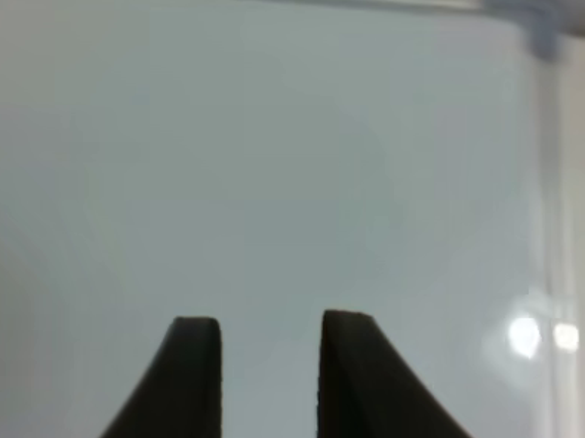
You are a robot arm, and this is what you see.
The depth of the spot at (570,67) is 51.1 centimetres.
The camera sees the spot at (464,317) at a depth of 44.2 centimetres.
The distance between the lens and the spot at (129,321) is 42.1 centimetres.
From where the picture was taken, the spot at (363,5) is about 50.6 centimetres away.
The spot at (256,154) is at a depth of 46.7 centimetres.
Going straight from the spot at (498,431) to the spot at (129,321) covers 17.6 centimetres.
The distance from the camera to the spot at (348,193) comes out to 46.3 centimetres.
